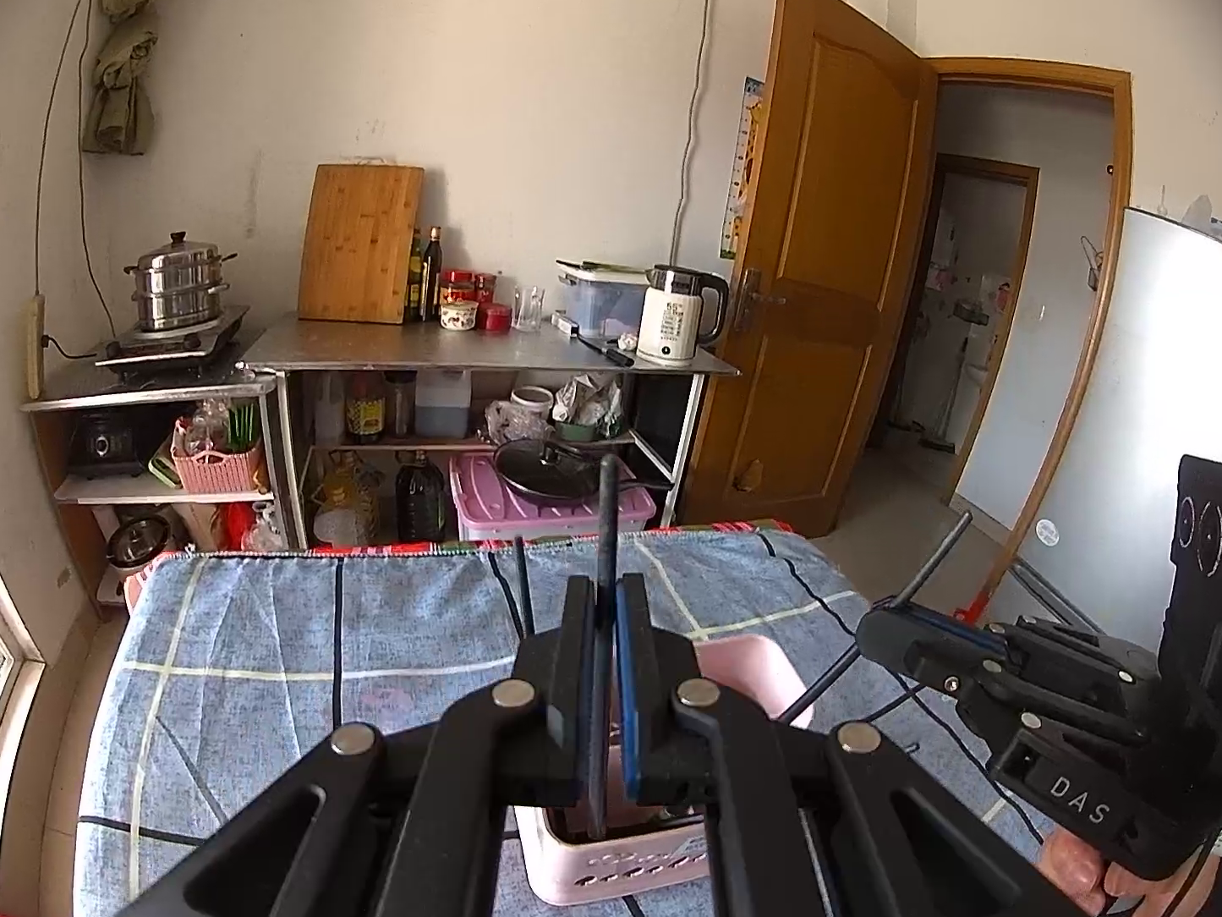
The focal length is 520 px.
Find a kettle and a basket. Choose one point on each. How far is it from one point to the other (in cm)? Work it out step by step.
Kettle: pixel (672, 310), depth ≈ 120.5 cm
Basket: pixel (211, 471), depth ≈ 91.4 cm
Difference across the image ≈ 109.8 cm
Depth difference = 120.5 - 91.4 = 29.1 cm
Distance = √(difference across the image² + depth difference²) = √(109.8² + 29.1²) = 113.6 cm
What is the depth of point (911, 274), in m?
1.57
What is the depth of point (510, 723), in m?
0.07
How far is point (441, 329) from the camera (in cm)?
131.5
